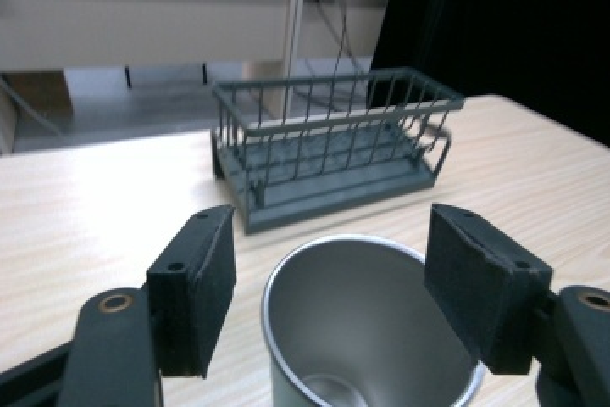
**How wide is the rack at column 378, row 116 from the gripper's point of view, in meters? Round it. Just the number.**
0.13

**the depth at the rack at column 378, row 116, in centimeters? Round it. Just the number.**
32

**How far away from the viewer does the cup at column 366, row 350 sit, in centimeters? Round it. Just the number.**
21

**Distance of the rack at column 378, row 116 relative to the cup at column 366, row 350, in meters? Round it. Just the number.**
0.19

